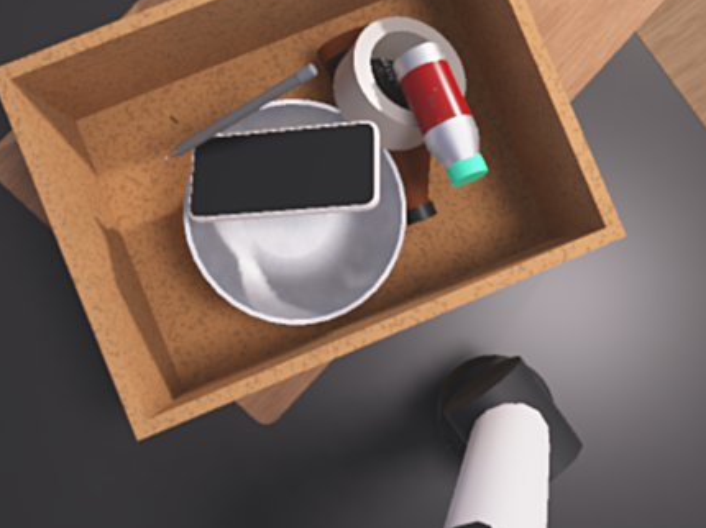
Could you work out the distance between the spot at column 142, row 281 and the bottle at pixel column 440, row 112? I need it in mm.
334 mm
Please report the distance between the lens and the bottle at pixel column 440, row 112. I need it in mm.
663 mm
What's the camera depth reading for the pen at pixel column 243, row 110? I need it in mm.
674 mm
